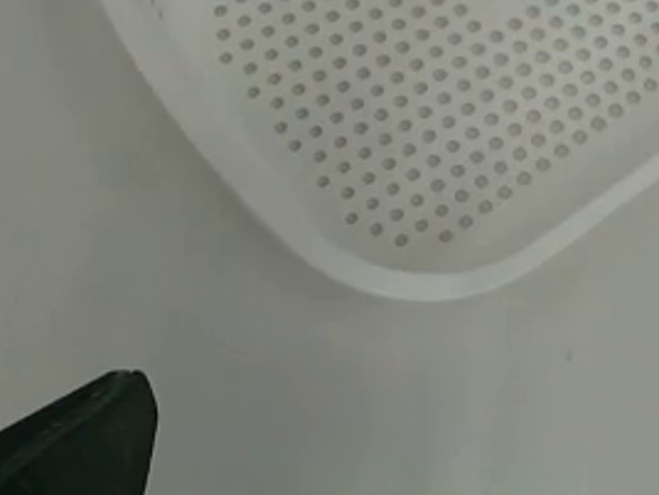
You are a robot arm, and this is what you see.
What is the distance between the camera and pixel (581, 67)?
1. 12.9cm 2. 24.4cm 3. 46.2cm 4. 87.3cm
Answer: 3
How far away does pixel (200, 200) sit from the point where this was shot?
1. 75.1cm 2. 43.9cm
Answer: 2
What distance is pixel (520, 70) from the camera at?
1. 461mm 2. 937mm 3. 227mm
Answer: 1
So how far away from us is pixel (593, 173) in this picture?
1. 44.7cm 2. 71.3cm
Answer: 1
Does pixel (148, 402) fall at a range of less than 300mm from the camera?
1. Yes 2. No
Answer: 1
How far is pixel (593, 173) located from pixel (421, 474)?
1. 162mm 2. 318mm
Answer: 1
